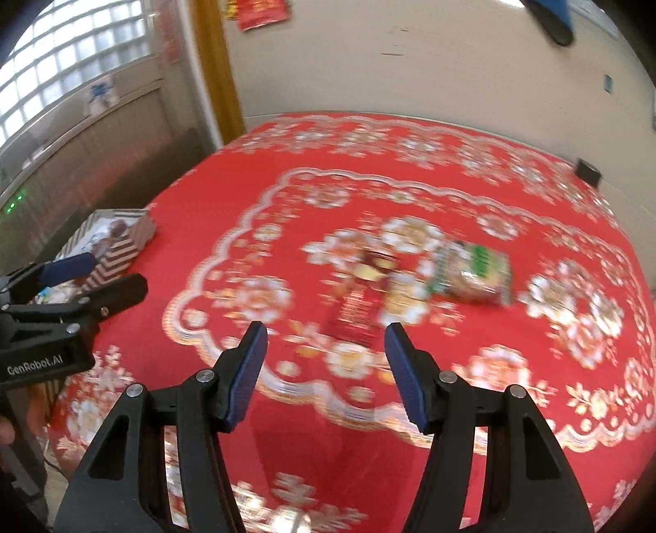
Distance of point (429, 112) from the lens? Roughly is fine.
Around 471 mm.
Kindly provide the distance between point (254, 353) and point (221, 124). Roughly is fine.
Around 753 mm.
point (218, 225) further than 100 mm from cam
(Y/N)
Y.
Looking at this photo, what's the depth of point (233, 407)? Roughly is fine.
Around 64 mm.
